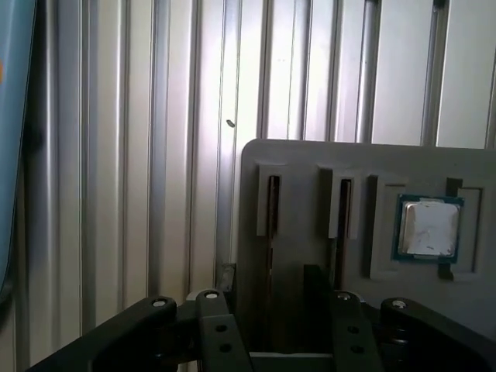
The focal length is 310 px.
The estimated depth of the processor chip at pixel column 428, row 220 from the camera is 16.5 cm.
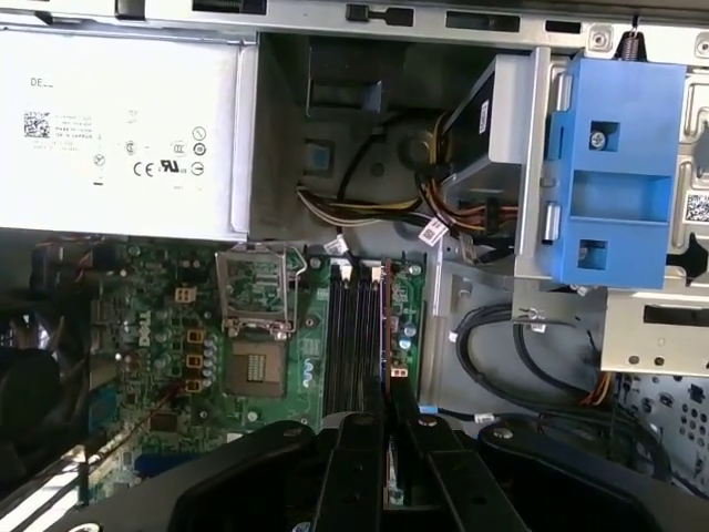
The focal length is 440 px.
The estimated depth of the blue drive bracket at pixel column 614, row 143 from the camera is 15.9 cm.
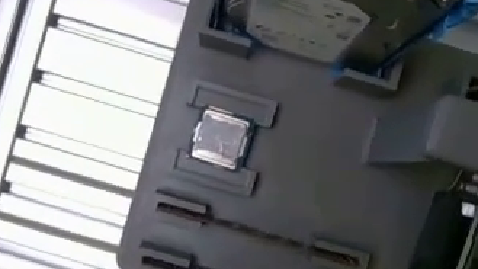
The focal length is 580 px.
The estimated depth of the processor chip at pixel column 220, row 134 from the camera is 37.4 cm.
